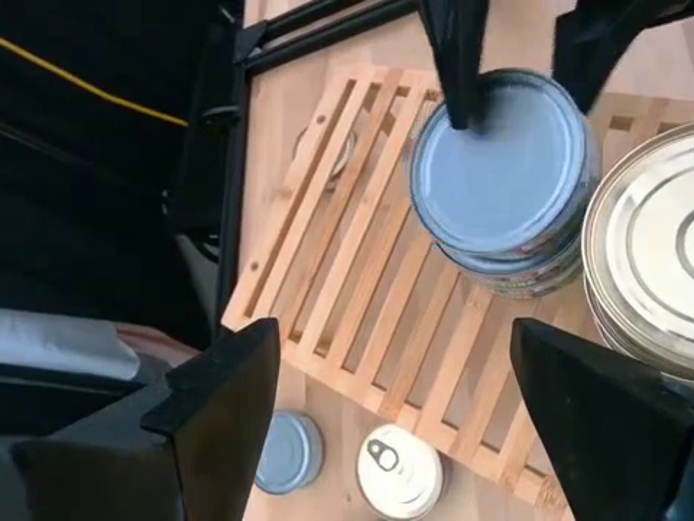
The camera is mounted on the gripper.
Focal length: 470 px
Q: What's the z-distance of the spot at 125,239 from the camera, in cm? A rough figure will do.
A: Measured from the camera, the spot at 125,239 is 162 cm away.
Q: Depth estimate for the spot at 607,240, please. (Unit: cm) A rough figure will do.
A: From the lens, the spot at 607,240 is about 16 cm away.
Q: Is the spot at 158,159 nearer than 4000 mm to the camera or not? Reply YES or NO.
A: YES
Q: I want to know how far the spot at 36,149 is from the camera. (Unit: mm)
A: Relative to the camera, the spot at 36,149 sits at a depth of 1559 mm.
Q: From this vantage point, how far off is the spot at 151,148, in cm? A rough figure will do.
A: From where the picture was taken, the spot at 151,148 is about 185 cm away.
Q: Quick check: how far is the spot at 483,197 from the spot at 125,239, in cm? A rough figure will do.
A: Straight-line distance, the spot at 483,197 to the spot at 125,239: 163 cm.
